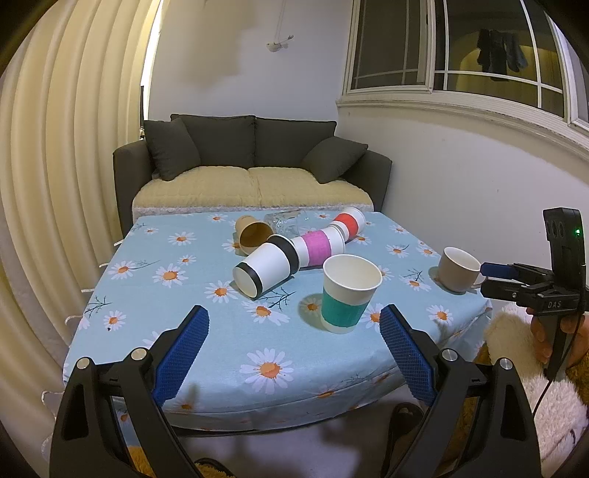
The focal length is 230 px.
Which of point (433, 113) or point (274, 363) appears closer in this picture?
point (274, 363)

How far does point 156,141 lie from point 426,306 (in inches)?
45.89

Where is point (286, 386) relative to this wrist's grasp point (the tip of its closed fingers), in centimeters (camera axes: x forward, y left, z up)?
(9.3, 1.1, -12.6)

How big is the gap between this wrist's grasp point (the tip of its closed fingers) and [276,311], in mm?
201

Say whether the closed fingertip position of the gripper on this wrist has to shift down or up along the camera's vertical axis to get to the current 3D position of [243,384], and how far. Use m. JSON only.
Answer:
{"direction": "down", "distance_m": 0.117}

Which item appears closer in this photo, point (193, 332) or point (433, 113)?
point (193, 332)

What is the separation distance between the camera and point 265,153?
134.8 centimetres

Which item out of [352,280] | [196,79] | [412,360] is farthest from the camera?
[196,79]

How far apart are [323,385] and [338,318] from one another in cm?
8.9

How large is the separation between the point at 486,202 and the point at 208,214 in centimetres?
92.5

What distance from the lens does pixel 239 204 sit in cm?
91.2

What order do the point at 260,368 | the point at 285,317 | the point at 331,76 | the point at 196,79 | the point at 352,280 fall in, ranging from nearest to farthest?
the point at 260,368
the point at 352,280
the point at 285,317
the point at 196,79
the point at 331,76

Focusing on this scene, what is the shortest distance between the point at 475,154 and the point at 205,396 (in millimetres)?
1004

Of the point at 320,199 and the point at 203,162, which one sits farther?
the point at 203,162

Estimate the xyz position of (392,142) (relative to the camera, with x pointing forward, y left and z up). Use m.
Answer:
(1.034, -0.507, 0.546)

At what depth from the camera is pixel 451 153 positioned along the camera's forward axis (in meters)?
0.708

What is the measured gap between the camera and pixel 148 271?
0.348 meters

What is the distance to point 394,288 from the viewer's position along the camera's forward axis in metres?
0.397

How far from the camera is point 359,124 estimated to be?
128.6 centimetres

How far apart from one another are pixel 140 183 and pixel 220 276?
2.542ft

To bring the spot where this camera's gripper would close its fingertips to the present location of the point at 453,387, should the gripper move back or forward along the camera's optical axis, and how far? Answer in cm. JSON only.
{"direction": "back", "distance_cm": 8.1}

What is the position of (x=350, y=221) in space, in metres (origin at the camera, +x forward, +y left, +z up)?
(0.516, -0.127, 0.058)

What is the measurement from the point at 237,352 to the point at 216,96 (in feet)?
5.083

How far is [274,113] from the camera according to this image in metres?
1.382

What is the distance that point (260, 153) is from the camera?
1.344m

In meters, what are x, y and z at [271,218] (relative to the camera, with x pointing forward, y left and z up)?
(0.459, 0.050, 0.056)

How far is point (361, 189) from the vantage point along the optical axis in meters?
1.177
